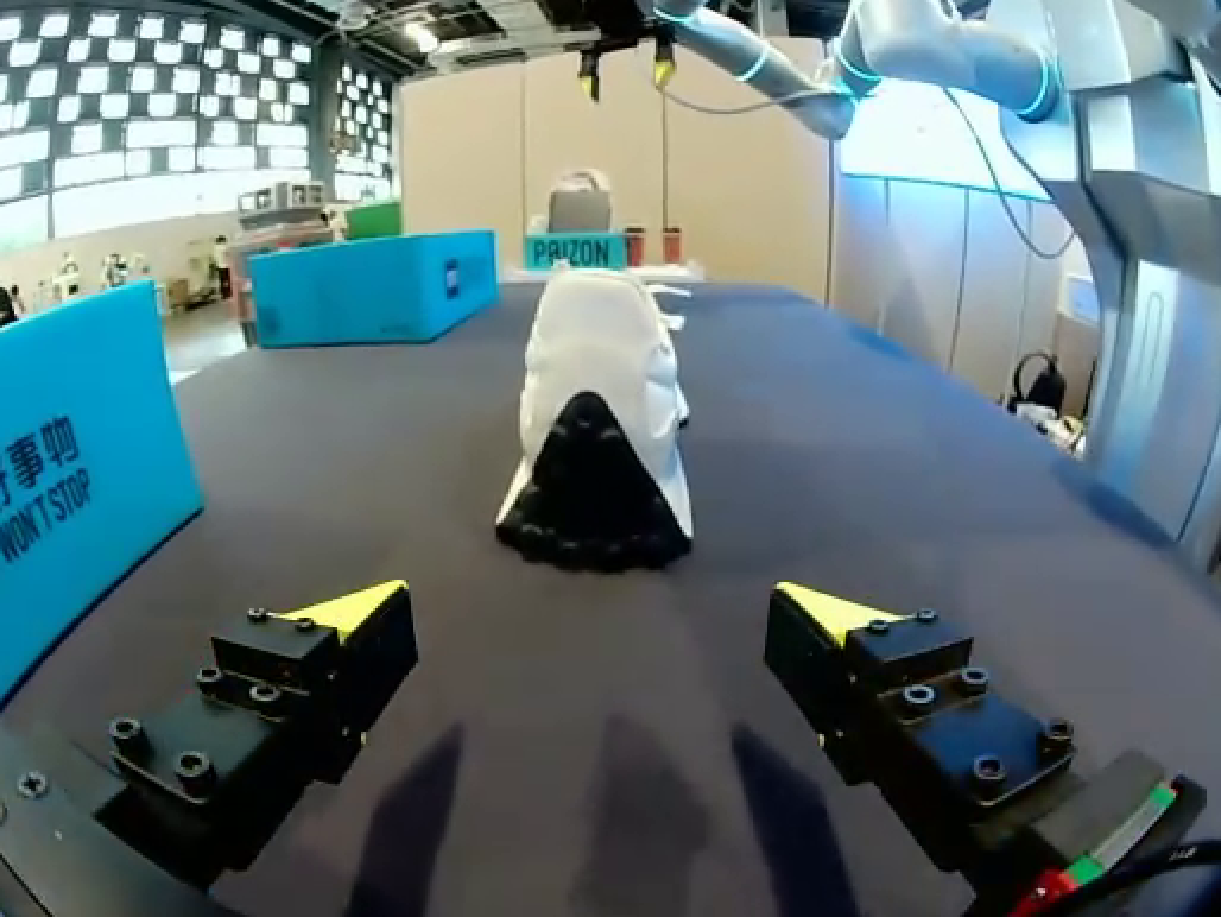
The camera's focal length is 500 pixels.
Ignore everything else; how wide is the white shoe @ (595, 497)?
2.6 inches
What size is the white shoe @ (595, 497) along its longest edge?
4.9 inches
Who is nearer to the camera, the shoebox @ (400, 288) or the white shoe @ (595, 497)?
The white shoe
